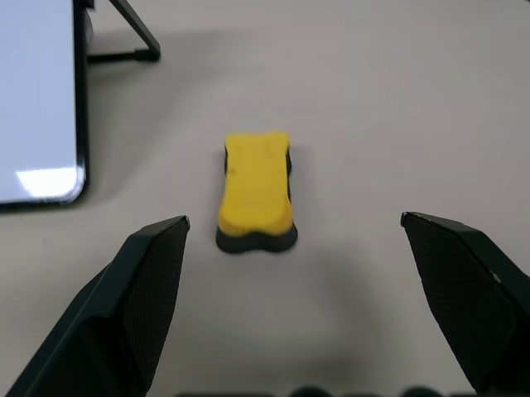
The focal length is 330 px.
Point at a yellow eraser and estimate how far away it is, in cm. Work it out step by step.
Position in the image: (257, 210)
Edge pixels: (224, 192), (289, 191)
Size in pixels = √((289 - 224)² + (192 - 191)²) = 65 px
Actual size ≈ 2.9 cm
Depth = focal length × actual size / size in pixels = 330 × 2.9 / 65 = 14.7 cm
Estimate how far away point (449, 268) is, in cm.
7.8
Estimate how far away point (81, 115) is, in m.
0.17
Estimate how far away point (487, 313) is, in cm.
6.5
